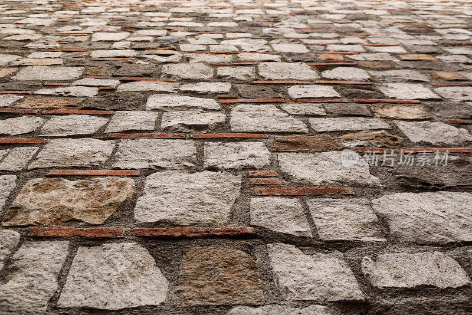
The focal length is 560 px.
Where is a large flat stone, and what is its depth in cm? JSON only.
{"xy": [114, 278], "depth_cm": 116.9}
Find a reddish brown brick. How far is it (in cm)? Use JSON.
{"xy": [193, 233], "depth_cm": 128.3}
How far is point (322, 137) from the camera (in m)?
1.720
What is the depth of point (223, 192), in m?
1.424
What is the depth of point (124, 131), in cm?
170.8
